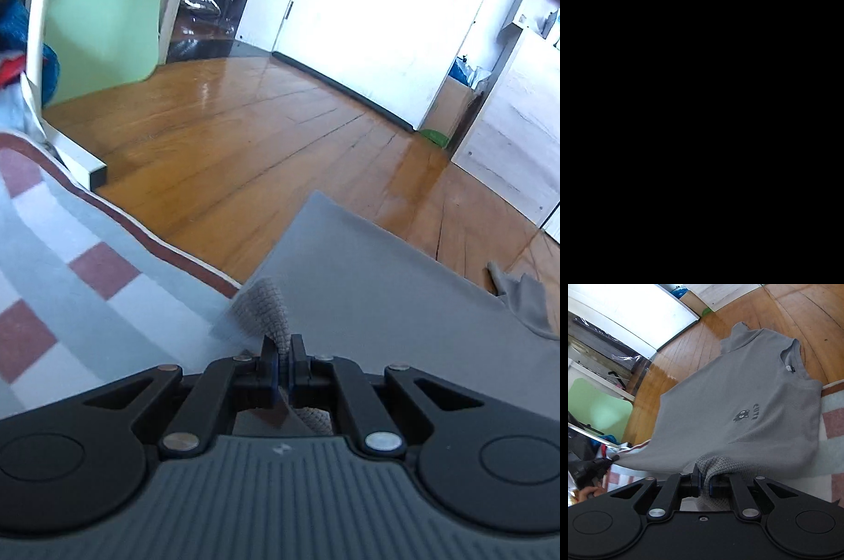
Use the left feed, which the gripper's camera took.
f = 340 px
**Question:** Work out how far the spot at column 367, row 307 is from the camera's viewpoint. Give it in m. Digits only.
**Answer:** 0.428

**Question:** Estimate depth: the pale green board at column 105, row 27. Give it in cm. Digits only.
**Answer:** 54.7

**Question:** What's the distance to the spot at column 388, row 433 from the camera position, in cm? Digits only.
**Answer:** 6.4

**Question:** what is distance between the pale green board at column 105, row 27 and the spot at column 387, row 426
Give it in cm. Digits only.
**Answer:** 87.2

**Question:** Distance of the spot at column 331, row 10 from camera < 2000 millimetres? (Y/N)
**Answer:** Y

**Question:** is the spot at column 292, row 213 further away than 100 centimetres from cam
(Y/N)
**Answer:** N

